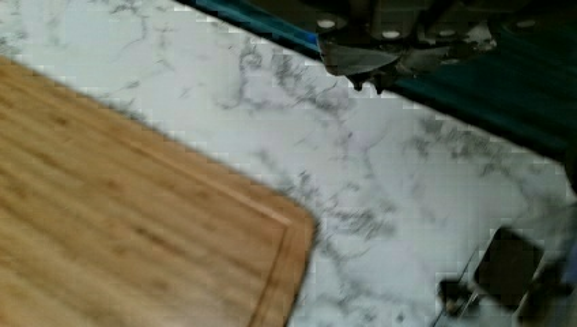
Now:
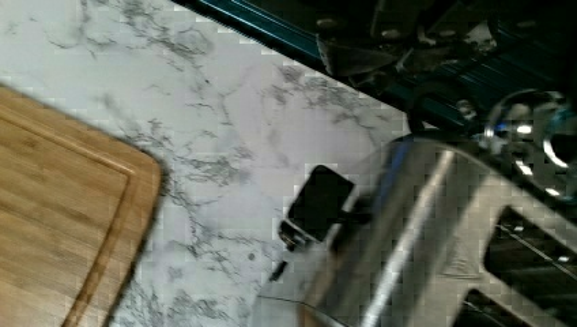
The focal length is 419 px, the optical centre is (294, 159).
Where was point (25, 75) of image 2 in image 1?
[194, 134]
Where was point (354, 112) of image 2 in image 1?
[502, 164]
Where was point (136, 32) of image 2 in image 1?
[287, 91]
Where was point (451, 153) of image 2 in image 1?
out of view
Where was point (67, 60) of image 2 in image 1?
[228, 120]
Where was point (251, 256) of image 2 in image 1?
[400, 316]
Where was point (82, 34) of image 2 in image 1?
[241, 96]
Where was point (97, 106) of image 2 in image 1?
[254, 161]
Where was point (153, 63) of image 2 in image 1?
[301, 120]
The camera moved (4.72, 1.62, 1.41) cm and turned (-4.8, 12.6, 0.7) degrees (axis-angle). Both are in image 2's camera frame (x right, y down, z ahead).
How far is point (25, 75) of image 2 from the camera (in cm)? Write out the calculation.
Same point in image 1: (194, 134)
Lens distortion: small
Corrected for the turn = (194, 134) rotated by (4.8, -12.6, -0.7) degrees = (87, 97)
Parallax in x = 87 - 25 = 62 px
Pixels from centre = 87 - 294 = -207 px
Depth = (focal length * move right - pixels from centre * move ahead) / parallax = (419 * 4.72 - (-207) * 1.41) / 62 = (1977.68 - (-291.87)) / 62 = 2269.55 / 62 = 36.6 cm
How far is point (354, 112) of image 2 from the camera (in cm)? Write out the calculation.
Same point in image 1: (502, 164)
Lens distortion: small
Corrected for the turn = (502, 164) rotated by (4.8, -12.6, -0.7) degrees = (397, 128)
Parallax in x = 397 - 354 = 43 px
Pixels from centre = 397 - 294 = 103 px
Depth = (focal length * move right - pixels from centre * move ahead) / parallax = (419 * 4.72 - 103 * 1.41) / 43 = (1977.68 - 145.23) / 43 = 1832.45 / 43 = 42.6 cm
